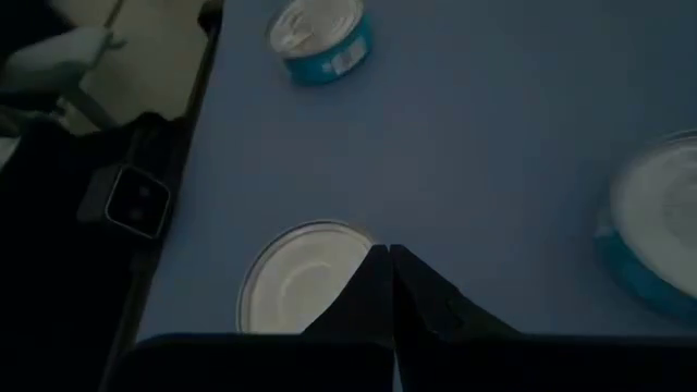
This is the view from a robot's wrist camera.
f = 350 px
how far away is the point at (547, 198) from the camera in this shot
That's 200 mm.
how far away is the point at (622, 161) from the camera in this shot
That's 197 mm.
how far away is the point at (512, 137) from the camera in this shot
That's 223 mm.
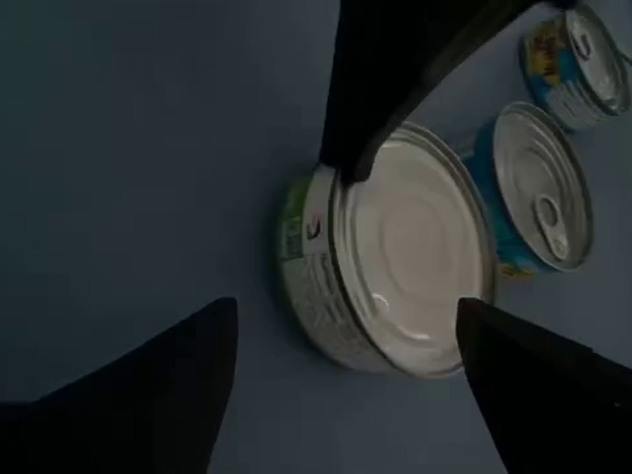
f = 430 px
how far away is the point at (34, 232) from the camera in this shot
That's 112 mm.
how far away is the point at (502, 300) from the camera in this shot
That's 220 mm.
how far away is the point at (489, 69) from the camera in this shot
That's 273 mm.
